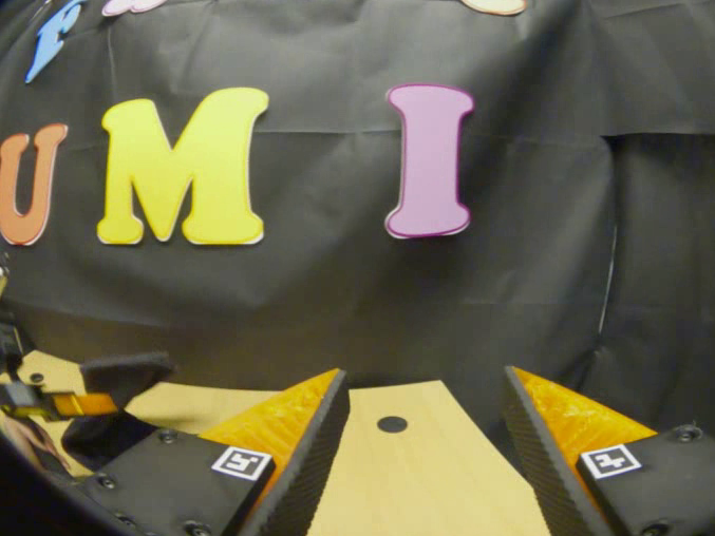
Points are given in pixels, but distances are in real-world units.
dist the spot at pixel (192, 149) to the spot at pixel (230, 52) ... 23cm
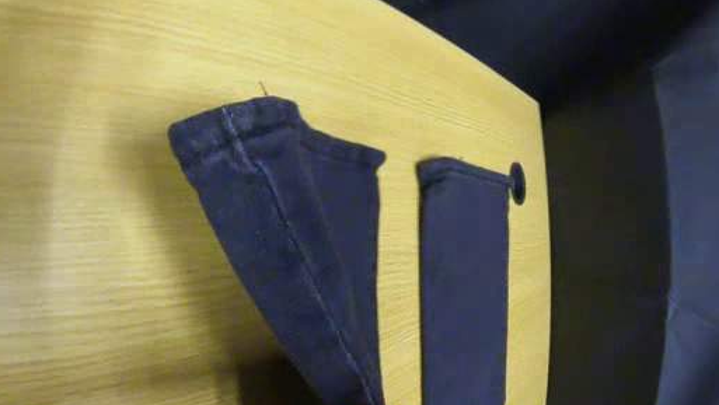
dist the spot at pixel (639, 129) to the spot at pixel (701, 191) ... 13cm
